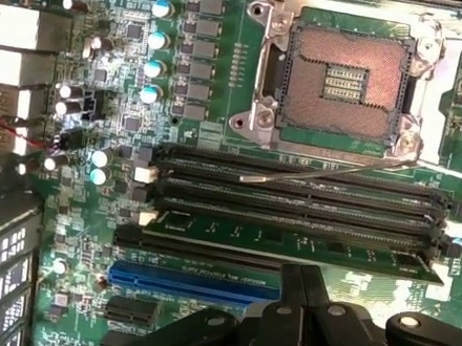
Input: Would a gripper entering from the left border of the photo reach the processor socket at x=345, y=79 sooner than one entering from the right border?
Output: no
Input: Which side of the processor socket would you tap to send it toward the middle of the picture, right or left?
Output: right
